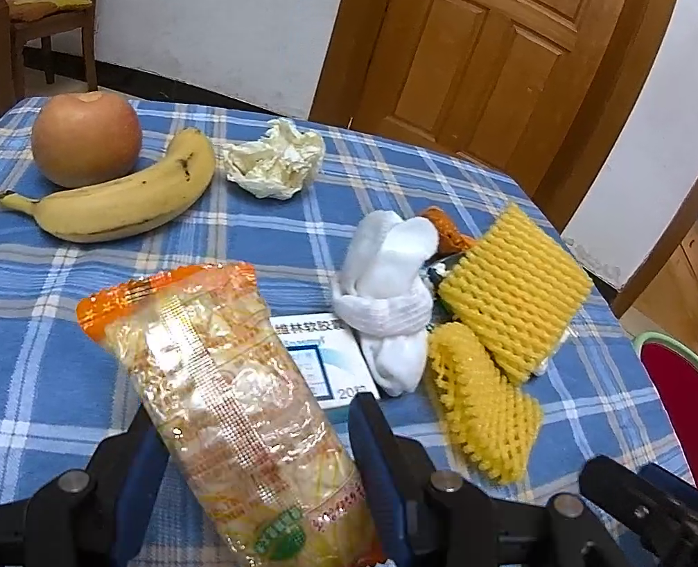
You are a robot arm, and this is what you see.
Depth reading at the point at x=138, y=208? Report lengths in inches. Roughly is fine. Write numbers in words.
Eight inches
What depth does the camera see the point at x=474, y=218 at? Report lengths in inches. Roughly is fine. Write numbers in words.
Fifteen inches
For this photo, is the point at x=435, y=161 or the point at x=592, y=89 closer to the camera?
The point at x=435, y=161
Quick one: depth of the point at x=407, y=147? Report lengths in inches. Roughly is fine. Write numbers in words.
Seventeen inches
